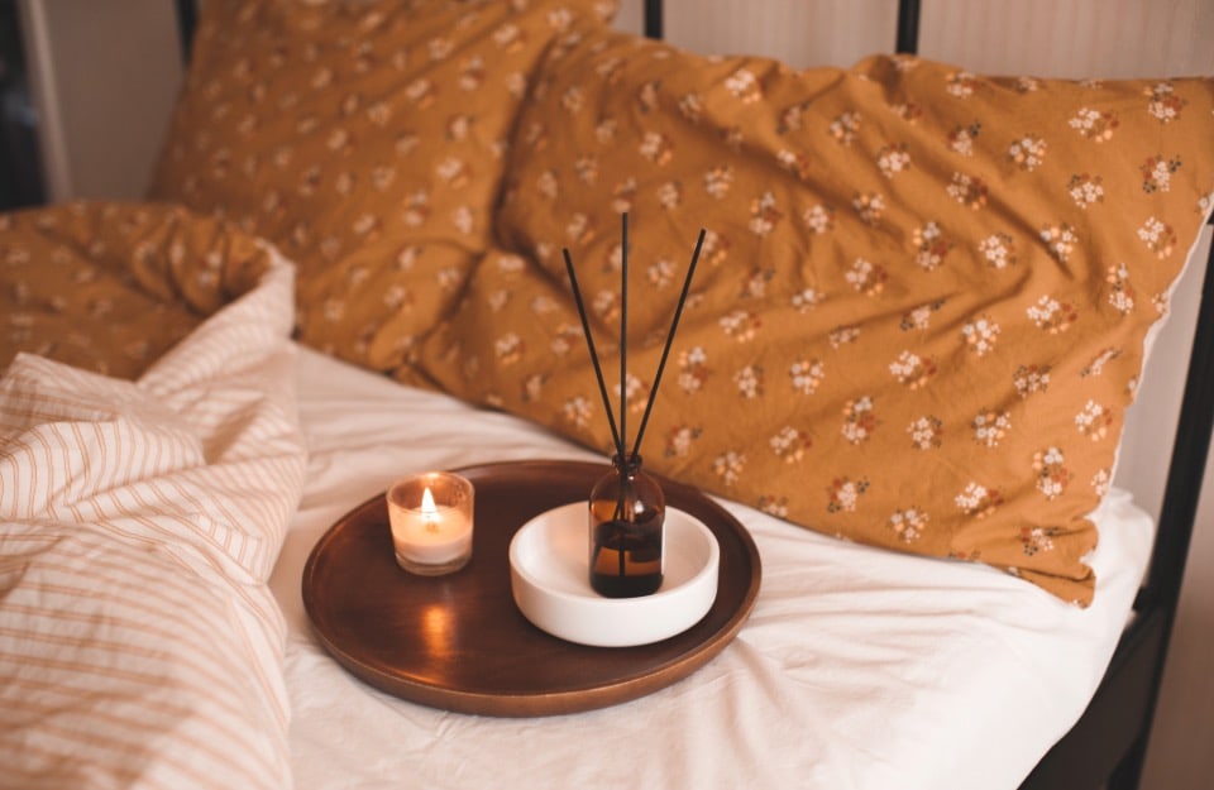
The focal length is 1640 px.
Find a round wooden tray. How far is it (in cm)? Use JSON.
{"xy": [482, 609], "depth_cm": 116.5}
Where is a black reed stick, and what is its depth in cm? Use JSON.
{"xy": [622, 335], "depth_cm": 111.9}
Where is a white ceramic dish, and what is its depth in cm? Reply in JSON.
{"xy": [596, 613], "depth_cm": 109.5}
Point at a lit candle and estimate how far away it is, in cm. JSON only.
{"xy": [431, 522], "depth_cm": 119.9}
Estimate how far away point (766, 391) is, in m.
1.325
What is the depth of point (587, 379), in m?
1.402
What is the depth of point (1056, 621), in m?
1.207
